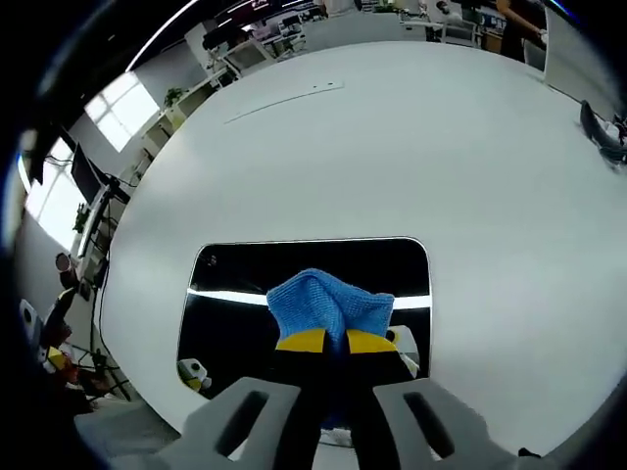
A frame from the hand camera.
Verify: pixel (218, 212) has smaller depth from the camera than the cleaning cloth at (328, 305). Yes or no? no
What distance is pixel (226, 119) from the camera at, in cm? about 41cm
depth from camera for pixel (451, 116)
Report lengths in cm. about 21cm
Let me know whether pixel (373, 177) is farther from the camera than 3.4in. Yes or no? yes
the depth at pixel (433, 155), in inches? about 7in
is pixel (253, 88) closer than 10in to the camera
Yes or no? no
